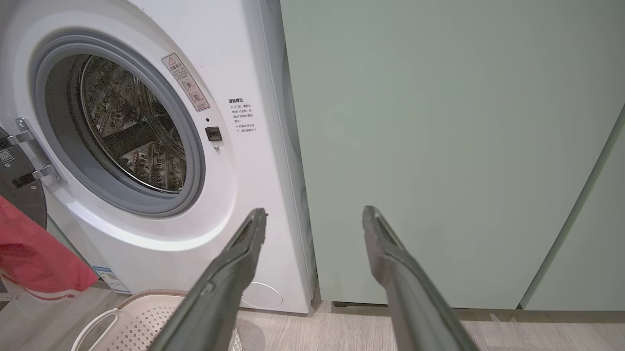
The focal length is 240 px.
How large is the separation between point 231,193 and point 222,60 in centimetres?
22.0

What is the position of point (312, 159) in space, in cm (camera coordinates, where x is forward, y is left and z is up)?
(36.2, -0.1, 2.7)

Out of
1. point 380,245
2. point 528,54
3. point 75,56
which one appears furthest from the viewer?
point 75,56

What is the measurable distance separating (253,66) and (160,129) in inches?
22.57

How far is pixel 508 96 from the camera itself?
0.283 meters

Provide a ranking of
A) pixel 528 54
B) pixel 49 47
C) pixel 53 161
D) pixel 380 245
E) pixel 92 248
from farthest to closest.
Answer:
pixel 92 248
pixel 53 161
pixel 49 47
pixel 528 54
pixel 380 245

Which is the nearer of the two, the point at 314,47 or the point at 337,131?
the point at 314,47

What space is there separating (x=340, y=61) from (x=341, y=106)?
0.054 meters

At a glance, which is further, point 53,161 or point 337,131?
point 53,161

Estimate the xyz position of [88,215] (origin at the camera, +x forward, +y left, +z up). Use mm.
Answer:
(531, 511, -87)

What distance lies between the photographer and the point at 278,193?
0.399m

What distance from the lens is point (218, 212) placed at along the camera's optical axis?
464 mm

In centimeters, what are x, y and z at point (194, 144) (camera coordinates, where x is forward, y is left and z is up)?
(39.5, 19.3, 5.5)

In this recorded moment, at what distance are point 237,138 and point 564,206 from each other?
1.662 ft

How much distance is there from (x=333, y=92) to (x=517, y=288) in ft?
1.683

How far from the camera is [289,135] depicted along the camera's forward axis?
1.183 feet

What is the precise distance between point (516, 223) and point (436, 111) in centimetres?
24.2

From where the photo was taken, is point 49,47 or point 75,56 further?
point 75,56

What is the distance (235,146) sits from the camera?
1.193ft

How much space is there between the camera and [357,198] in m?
0.388

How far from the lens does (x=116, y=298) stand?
2.369 ft

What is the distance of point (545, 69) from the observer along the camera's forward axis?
26.3cm

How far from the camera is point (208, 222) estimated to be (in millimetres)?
486
